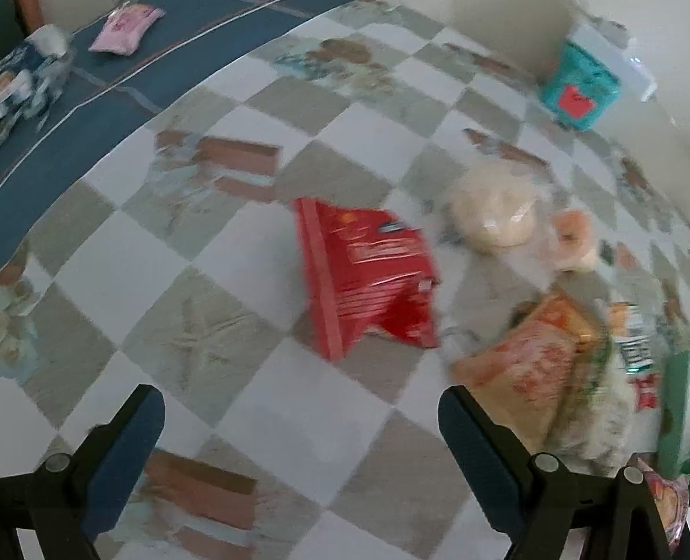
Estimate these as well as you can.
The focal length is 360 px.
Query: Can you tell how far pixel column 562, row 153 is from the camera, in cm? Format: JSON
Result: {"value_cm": 30.3}
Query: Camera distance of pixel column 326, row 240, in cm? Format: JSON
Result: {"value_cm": 15.4}
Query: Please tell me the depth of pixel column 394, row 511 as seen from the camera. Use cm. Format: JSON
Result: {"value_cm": 15.1}
